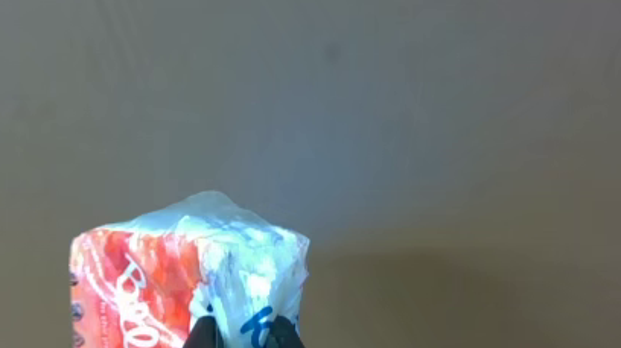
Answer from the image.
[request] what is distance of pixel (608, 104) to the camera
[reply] 19.3 centimeters.
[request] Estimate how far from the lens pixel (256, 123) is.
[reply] 20.4 centimeters.
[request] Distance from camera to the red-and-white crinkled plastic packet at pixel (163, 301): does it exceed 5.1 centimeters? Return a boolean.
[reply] True
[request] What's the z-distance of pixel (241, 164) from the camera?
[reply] 21.3 centimeters.
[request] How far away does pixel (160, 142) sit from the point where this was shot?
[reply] 21.0 centimeters.
